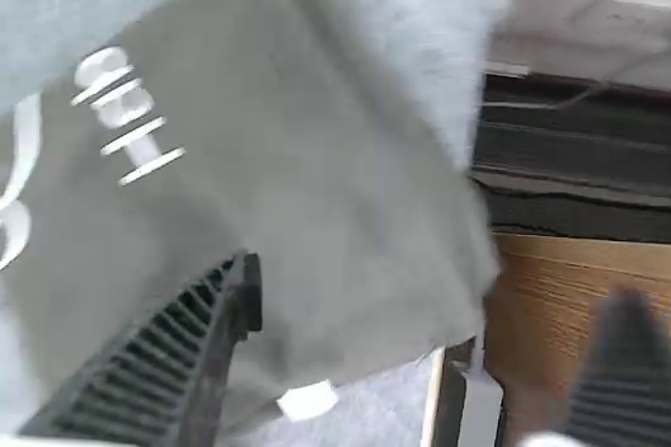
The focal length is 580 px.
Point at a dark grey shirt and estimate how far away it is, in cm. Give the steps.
Pixel: (277, 183)
Opposite edges: (21, 334), (420, 111)
Span in pixels = √((420 - 21)² + (334 - 111)²) = 457 px
Physical span ≈ 18.4 cm
Depth = focal length · physical span / span in pixels = 580 · 18.4 / 457 = 23.4 cm
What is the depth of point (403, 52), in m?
0.236
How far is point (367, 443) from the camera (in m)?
0.236
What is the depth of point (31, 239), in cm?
23.3
